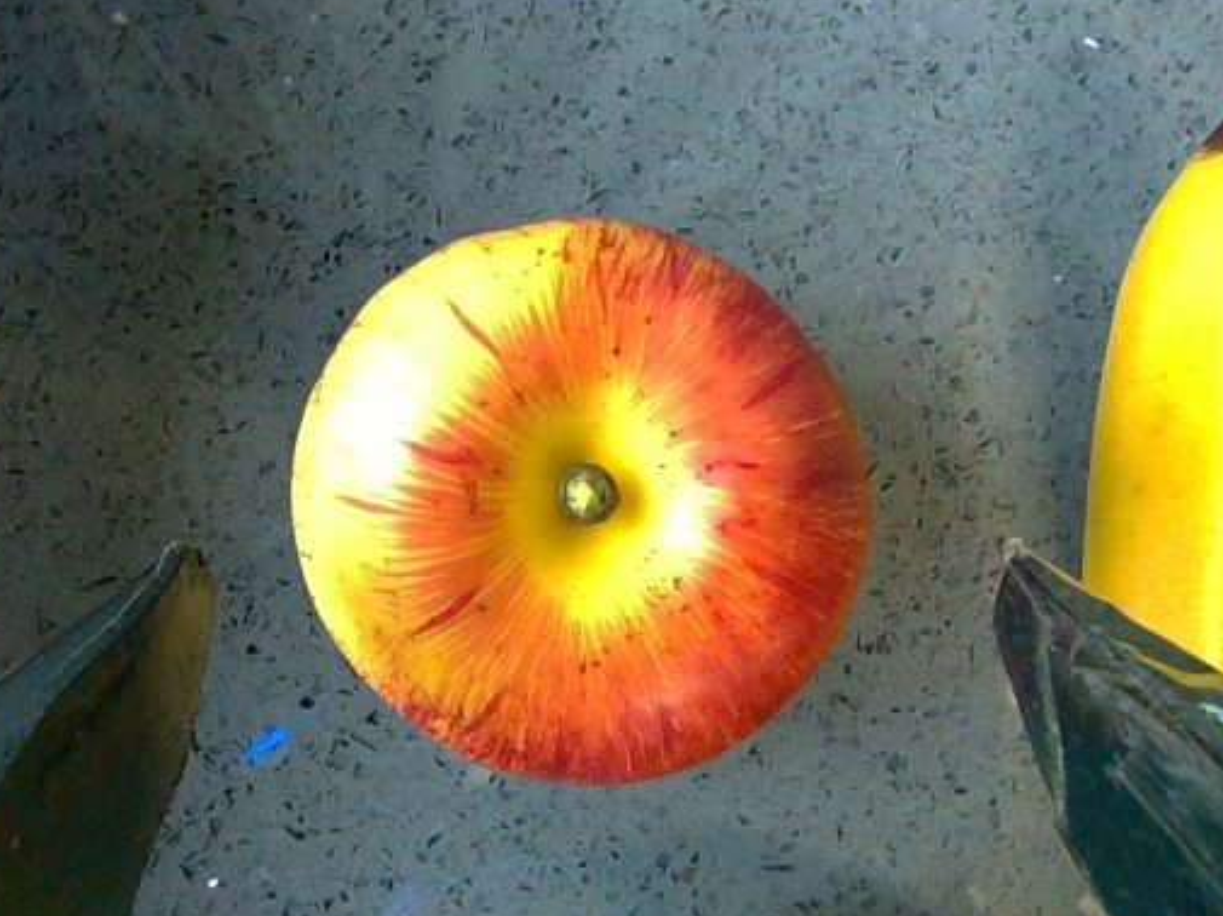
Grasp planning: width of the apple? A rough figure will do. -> roughly 7cm
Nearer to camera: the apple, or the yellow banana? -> the apple
